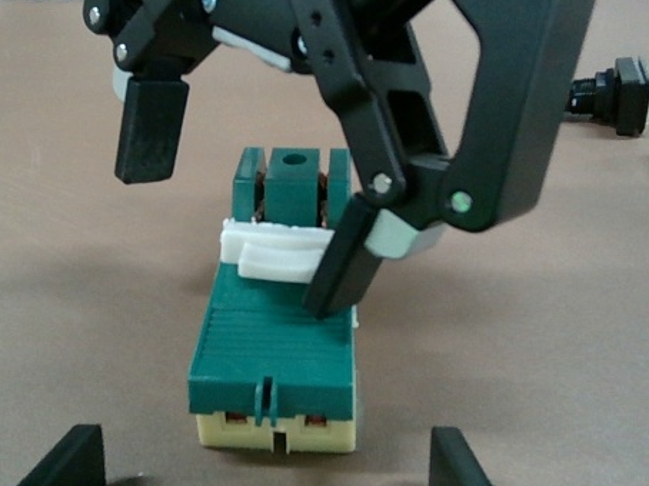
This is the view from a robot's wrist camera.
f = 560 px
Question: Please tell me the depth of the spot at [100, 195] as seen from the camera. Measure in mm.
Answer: I'd estimate 275 millimetres.

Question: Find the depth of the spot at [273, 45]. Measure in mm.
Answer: Depth: 138 millimetres.

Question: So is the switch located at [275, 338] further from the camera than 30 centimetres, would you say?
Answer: no

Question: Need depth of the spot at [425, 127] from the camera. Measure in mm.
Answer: Around 144 millimetres.

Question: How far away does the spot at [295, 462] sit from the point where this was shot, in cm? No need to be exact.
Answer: It's roughly 15 centimetres from the lens.

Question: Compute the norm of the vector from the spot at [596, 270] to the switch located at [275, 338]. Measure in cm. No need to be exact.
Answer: Close to 15 centimetres.

